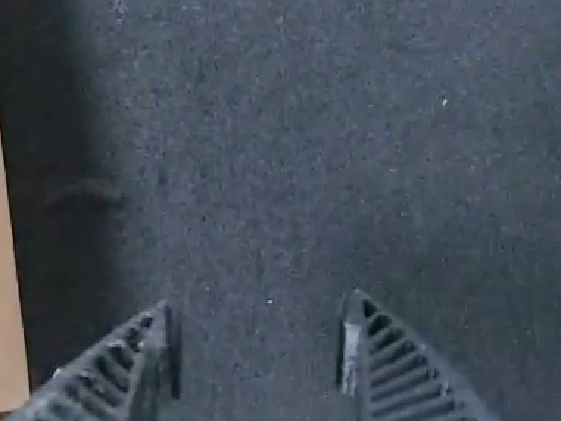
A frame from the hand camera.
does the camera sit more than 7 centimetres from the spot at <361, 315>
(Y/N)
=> Y
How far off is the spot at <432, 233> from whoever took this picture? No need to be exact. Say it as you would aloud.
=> nineteen centimetres
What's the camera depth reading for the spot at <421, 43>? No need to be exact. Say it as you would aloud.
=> twenty centimetres
